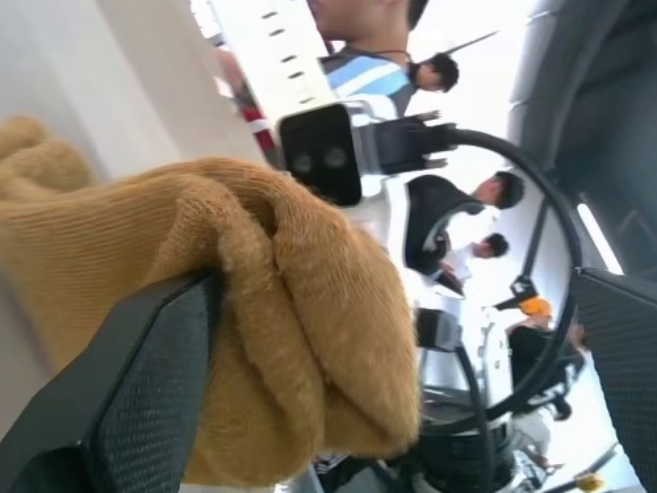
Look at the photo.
What is the distance between the camera and the surface at (300, 246) in cm? Reply in plain English.
It's about 9.7 centimeters away.

For this image, determine the depth of the surface at (318, 396). Measure in cm. Reply in plain English.
Roughly 10.3 centimeters from the viewpoint.

How far apart are the surface at (530, 172) and the surface at (351, 263) in real space, point to point in cm? Reply in plain English.
Approximately 11.0 centimeters.

What distance is the surface at (530, 172) from the camera at in cm? Reply in plain English.
The depth is 18.0 centimeters.

Distance from camera to the surface at (260, 192): does it exceed 20 centimeters?
No.

How far off is the surface at (351, 263) from whoever took this picture in cm? Reply in plain English.
Around 9.8 centimeters.

Tell which is farther away: the surface at (327, 142) or the surface at (238, 326). Reply in plain English.
I'd go with the surface at (327, 142).

how far between the surface at (260, 192) and the surface at (300, 246)
Measure in cm. Reply in plain English.
Around 1.3 centimeters.

